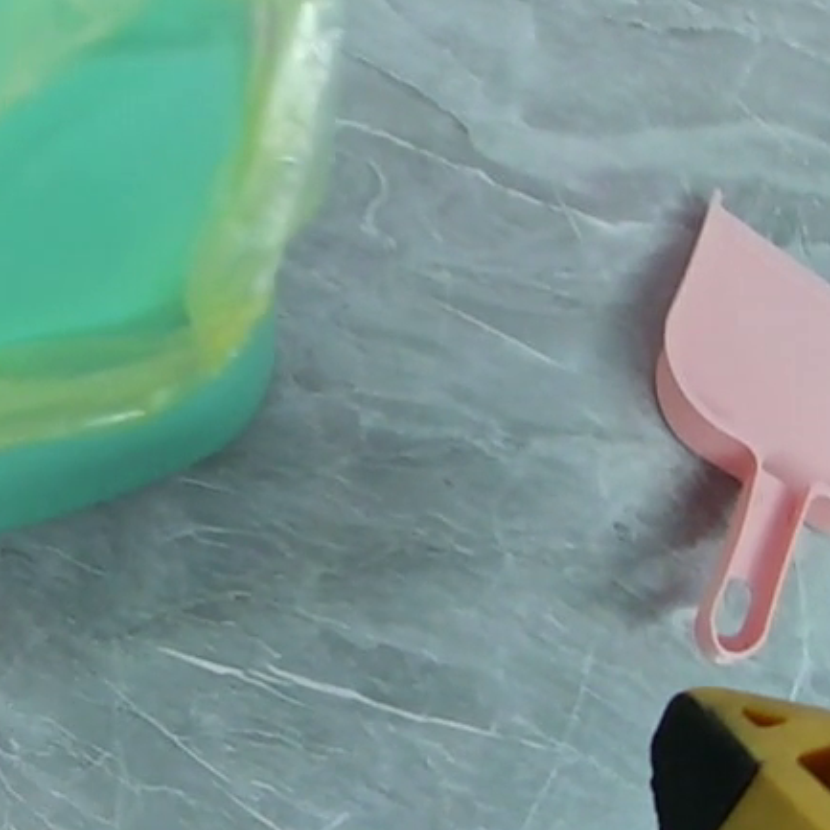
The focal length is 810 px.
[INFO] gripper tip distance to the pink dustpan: 29.7 cm
